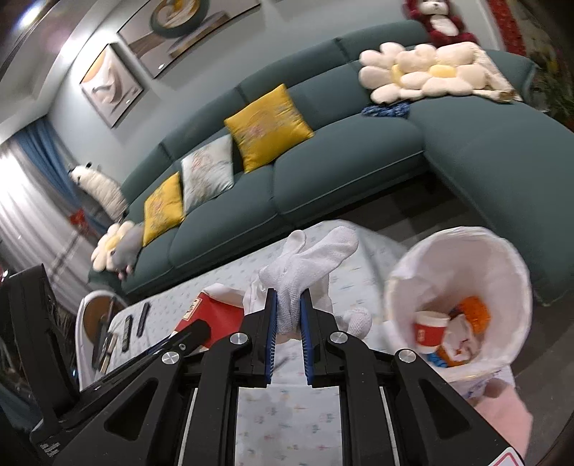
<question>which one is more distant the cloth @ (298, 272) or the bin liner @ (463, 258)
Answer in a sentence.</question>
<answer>The bin liner is deeper.</answer>
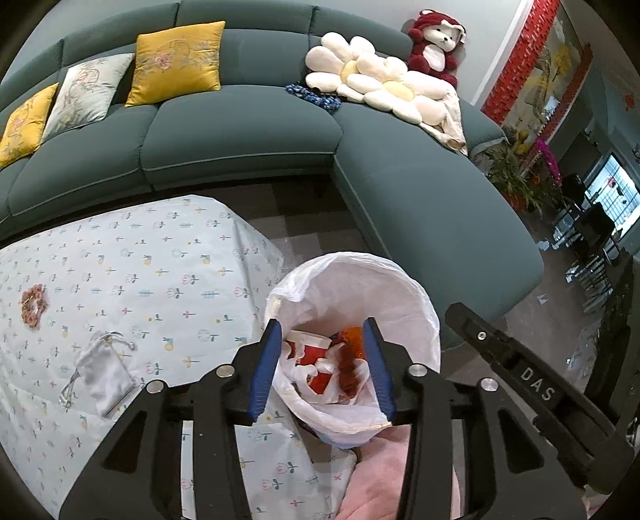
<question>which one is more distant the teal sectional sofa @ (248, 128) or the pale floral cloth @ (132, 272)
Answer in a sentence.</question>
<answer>The teal sectional sofa is deeper.</answer>
